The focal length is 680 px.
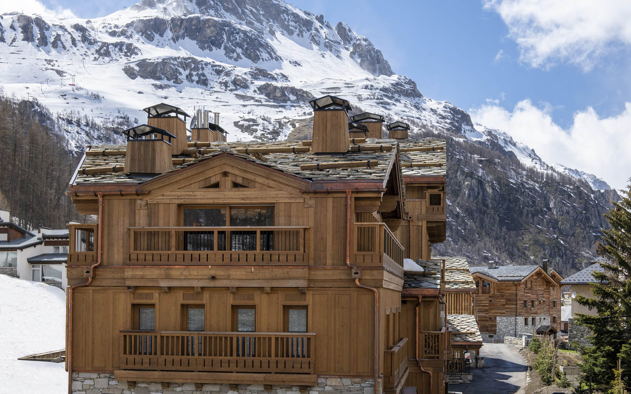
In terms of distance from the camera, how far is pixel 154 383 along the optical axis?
1780cm

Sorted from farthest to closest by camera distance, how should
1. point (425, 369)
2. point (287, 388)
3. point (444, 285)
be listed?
point (444, 285) > point (425, 369) > point (287, 388)

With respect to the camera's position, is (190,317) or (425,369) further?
(425,369)

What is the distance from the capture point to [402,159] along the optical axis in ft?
97.0

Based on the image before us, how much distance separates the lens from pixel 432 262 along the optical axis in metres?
27.9

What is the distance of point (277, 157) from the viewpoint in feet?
66.6

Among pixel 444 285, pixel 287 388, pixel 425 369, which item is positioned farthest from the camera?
pixel 444 285

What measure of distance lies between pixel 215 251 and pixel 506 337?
56217 millimetres

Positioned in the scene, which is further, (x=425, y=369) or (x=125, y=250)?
(x=425, y=369)

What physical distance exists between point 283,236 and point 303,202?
1.02 metres

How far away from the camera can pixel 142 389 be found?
17.9m

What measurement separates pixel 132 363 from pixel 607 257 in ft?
70.4

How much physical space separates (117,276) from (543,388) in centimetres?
2199

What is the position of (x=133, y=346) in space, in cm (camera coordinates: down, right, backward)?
(391, -475, -1780)

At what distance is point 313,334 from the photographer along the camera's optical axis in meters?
17.0

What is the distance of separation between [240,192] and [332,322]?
13.7 ft

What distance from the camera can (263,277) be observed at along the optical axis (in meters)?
17.4

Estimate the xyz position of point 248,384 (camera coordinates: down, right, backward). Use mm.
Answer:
(4737, -1690, -17266)

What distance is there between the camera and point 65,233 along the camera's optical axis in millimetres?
64125

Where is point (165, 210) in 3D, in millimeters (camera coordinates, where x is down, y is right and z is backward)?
(356, -4017, -18297)

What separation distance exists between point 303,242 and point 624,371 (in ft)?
46.0

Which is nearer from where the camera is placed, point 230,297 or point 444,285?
point 230,297

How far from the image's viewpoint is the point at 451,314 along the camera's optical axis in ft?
135
